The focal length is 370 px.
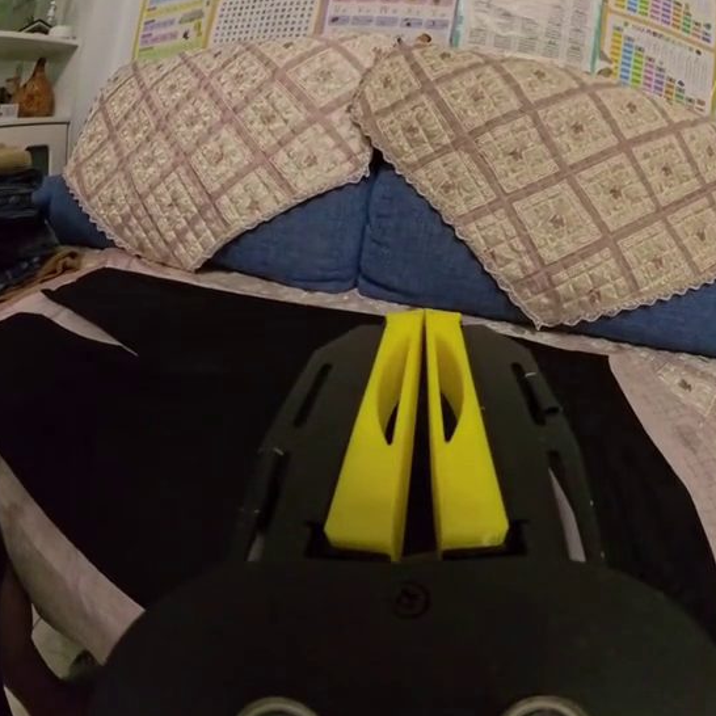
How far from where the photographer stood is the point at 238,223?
2.791ft

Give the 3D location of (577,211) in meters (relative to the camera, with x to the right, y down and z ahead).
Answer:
(0.470, -0.316, 0.658)

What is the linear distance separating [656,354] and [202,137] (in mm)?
1312

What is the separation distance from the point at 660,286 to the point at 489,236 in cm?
41.4

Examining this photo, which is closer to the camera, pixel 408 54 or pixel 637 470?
pixel 637 470

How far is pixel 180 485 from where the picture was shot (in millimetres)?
366

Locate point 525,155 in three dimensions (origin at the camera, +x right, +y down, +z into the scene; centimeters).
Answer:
(36.0, -45.3, 68.0)

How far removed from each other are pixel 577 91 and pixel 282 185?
76.8cm

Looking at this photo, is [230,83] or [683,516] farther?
[230,83]

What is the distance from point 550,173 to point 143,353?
2.885 ft

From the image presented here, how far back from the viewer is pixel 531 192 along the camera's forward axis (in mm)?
682

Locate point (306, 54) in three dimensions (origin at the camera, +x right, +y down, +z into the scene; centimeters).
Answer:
(-18.5, -80.4, 79.2)

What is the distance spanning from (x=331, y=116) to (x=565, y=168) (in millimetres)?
591

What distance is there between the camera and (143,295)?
76.0 cm

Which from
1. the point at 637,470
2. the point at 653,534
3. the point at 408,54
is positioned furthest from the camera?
the point at 408,54

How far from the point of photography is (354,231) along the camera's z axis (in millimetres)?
872

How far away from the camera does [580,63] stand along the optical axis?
0.854 m

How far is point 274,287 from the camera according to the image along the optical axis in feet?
2.914

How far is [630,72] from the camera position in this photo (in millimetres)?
801

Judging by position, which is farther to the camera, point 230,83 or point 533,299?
point 230,83

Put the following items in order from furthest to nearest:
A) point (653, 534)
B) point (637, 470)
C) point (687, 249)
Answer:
point (687, 249) > point (637, 470) > point (653, 534)

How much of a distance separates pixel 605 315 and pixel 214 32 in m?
1.830

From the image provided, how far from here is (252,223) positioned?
845 millimetres
